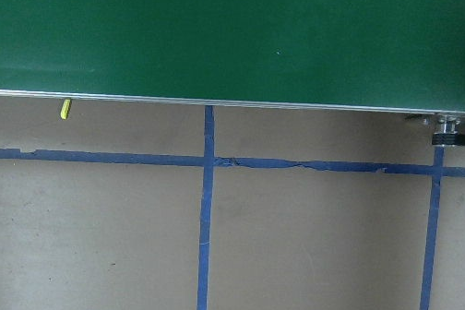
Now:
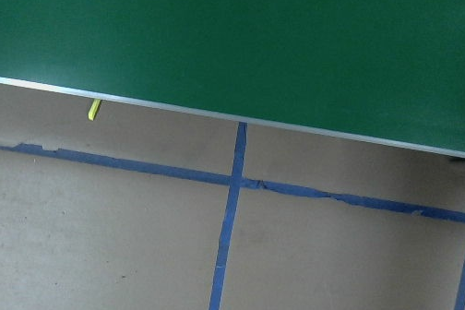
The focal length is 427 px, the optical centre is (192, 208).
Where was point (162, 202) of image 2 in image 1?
[142, 189]
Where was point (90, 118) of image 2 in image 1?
[63, 117]
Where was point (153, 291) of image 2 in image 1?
[144, 274]
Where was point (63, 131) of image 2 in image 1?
[38, 132]
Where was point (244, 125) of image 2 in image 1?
[211, 107]
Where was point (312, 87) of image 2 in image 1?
[267, 63]
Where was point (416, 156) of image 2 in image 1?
[374, 117]
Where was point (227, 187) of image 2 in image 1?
[201, 168]
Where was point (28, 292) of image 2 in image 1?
[24, 291]
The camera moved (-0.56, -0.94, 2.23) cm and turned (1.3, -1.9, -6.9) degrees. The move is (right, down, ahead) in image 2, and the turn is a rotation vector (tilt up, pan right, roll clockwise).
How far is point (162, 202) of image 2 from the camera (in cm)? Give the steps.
Same point in image 1: (142, 189)
Lens distortion: small
With the camera's turn undone = (142, 189) rotated by (-1.3, 1.9, 6.9) degrees = (158, 194)
Parallax in y = 194 - 202 = -8 px, too small to triangulate
Depth by eye ~ 42.5 cm
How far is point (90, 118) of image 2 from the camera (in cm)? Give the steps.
Same point in image 1: (63, 117)
Lens distortion: small
With the camera's turn undone = (63, 117) rotated by (-1.3, 1.9, 6.9) degrees = (90, 114)
Parallax in y = 114 - 118 = -4 px, too small to triangulate
Depth by eye ~ 40.6 cm
